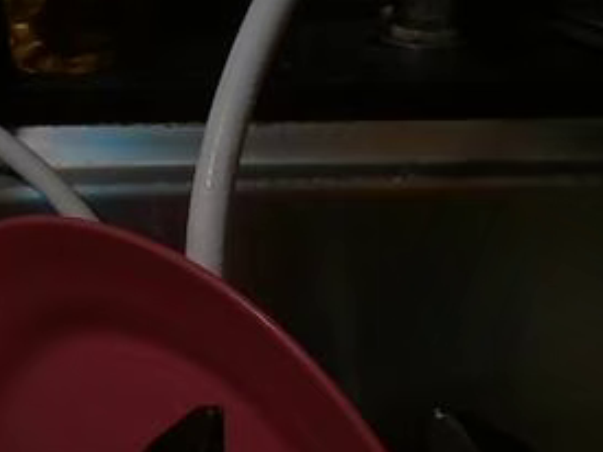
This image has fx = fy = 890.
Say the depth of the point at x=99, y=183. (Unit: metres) It's 0.341 metres away.
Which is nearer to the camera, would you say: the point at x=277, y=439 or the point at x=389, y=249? The point at x=277, y=439.
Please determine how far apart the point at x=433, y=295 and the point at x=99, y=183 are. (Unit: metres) My estimate is 0.141 metres.
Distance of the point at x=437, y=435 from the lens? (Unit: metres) It's 0.109 metres away.
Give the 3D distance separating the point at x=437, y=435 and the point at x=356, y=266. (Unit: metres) It comes to 0.251 metres.
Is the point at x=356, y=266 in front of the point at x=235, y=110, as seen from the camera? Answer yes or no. no
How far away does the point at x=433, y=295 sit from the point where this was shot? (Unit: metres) Around 0.367 metres.
